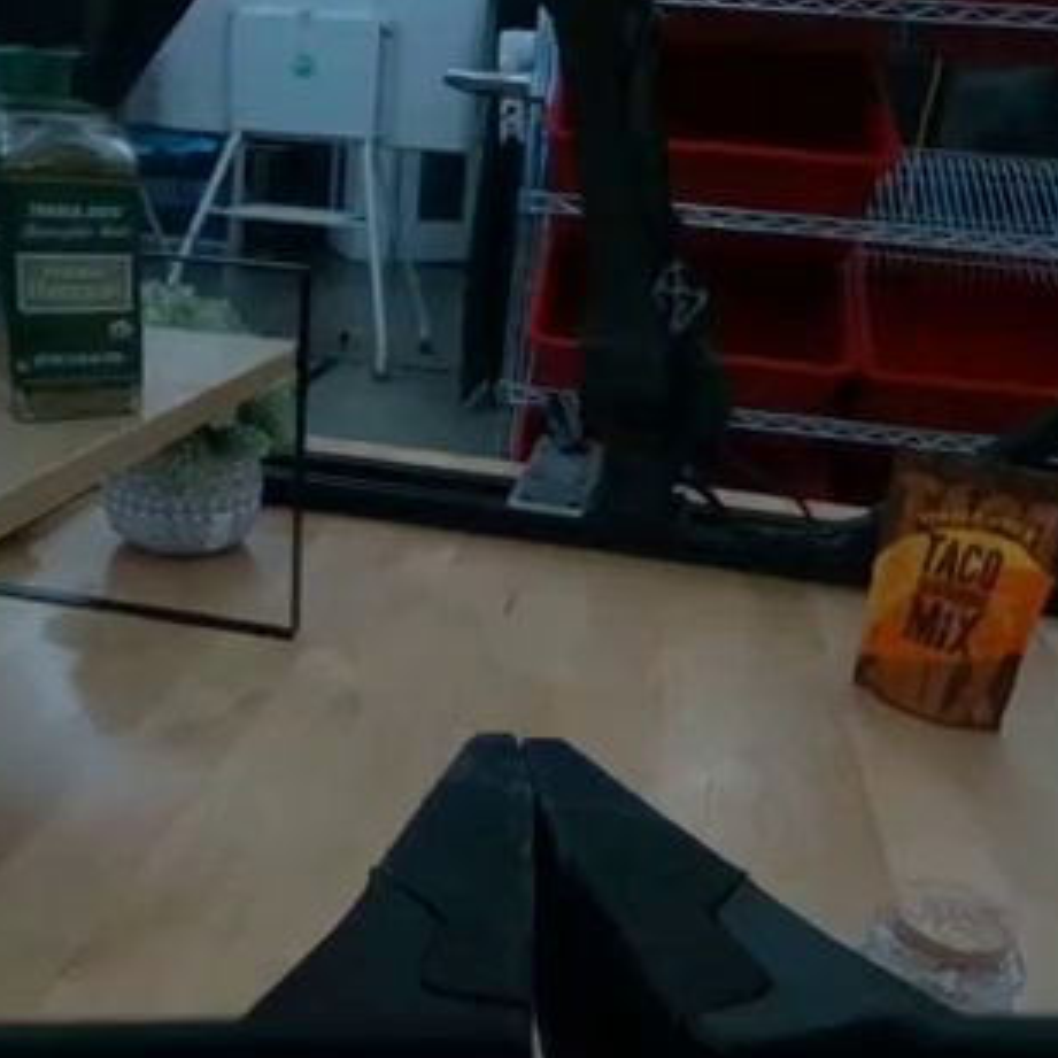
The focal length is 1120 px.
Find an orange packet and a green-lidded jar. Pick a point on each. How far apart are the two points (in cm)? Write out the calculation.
Orange packet: pixel (983, 515), depth ≈ 49.3 cm
Green-lidded jar: pixel (56, 156), depth ≈ 32.0 cm
Difference across the image ≈ 36.5 cm
Depth difference = 49.3 - 32.0 = 17.3 cm
Straight-line distance = √(difference across the image² + depth difference²) = √(36.5² + 17.3²) = 40.4 cm
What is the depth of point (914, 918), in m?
0.297
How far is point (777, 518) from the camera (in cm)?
74.8
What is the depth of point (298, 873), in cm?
38.9
